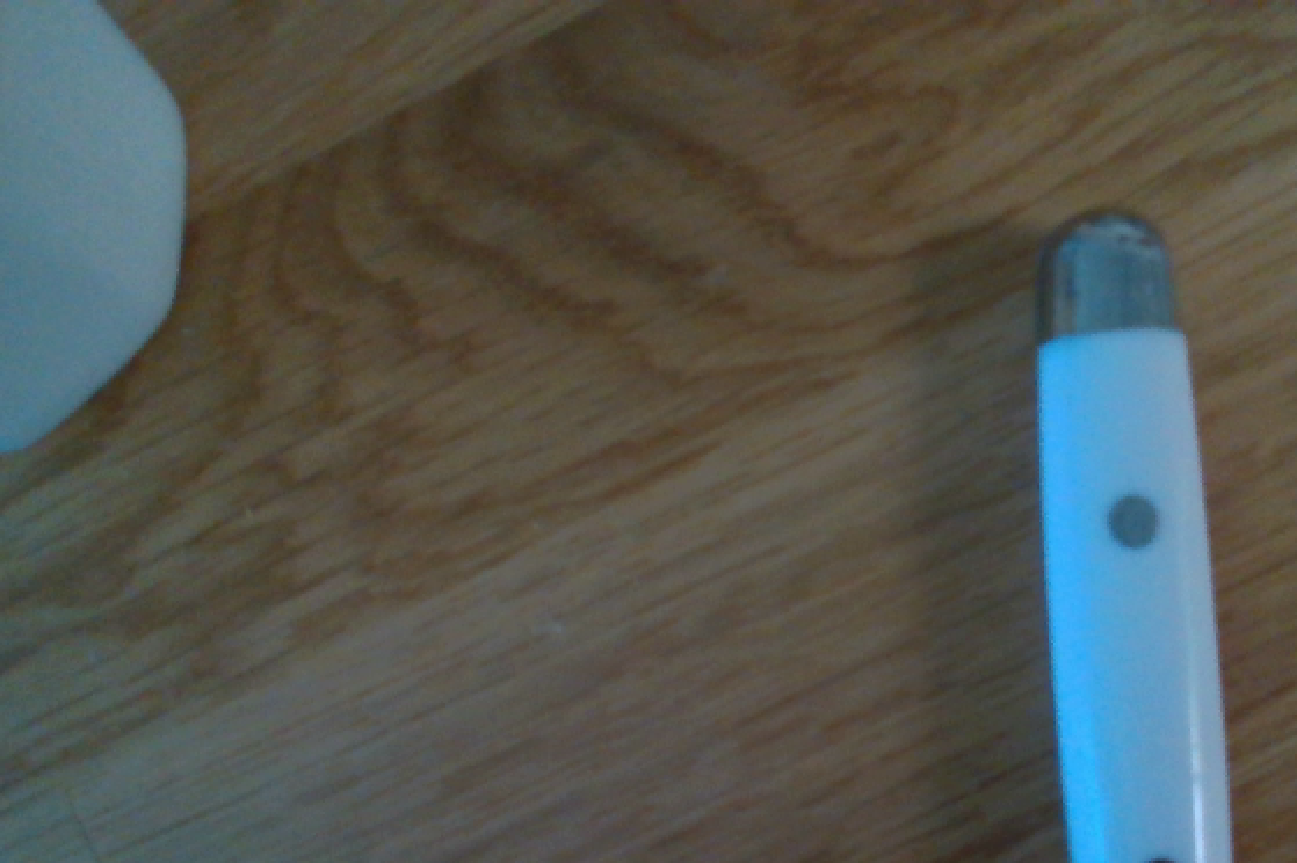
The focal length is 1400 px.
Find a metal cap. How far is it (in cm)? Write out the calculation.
Pixel: (1112, 279)
Opposite edges: (1041, 280), (1167, 267)
Size in pixels = sqrt((1167 - 1041)**2 + (280 - 267)**2) = 127 px
Actual size ~ 1.2 cm
Depth = focal length * actual size / size in pixels = 1400 * 1.2 / 127 = 13.2 cm
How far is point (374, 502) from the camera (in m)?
0.16
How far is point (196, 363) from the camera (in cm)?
16.2
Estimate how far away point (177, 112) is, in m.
0.16
